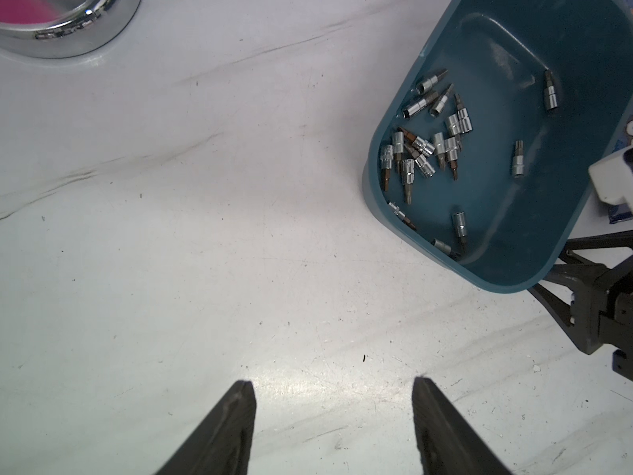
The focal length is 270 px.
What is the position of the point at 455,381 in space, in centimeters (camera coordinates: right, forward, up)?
(13.6, 25.8, -13.2)

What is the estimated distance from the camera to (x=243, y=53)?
0.229 meters

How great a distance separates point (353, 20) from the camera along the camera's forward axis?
0.242 m

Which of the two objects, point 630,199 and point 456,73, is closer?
point 630,199

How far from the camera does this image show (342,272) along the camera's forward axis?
24.2cm

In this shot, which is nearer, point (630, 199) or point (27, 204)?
point (630, 199)

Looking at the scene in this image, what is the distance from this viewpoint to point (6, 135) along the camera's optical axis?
0.205 meters

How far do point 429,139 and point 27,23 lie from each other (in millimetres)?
319

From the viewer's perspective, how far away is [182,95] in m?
0.222

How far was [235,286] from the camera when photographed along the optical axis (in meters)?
0.229

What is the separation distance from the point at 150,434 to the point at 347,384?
168 mm

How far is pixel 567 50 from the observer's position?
25.0cm

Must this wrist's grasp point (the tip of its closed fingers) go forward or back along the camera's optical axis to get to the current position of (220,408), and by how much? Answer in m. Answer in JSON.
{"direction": "back", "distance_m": 0.018}

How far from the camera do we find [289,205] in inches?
9.25

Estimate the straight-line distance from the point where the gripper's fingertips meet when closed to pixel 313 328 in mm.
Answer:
146

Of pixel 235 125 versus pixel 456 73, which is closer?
pixel 235 125

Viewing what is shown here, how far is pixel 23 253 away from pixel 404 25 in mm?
368

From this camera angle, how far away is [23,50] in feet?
0.663

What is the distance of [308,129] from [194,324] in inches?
7.30

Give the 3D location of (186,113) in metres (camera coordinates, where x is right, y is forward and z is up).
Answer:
(-0.108, 0.223, 0.097)

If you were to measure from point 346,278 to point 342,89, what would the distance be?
16.1cm

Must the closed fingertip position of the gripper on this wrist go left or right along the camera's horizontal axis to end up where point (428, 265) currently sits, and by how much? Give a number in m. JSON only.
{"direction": "right", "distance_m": 0.106}

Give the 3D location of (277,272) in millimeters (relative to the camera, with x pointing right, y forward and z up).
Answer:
(-33, 234, -29)

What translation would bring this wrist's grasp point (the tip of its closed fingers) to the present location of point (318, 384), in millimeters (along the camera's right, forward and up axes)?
(0, 144, -73)

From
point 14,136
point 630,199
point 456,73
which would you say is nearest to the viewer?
point 630,199

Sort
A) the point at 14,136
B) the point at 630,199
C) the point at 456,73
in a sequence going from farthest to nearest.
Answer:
the point at 456,73
the point at 14,136
the point at 630,199

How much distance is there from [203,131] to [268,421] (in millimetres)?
240
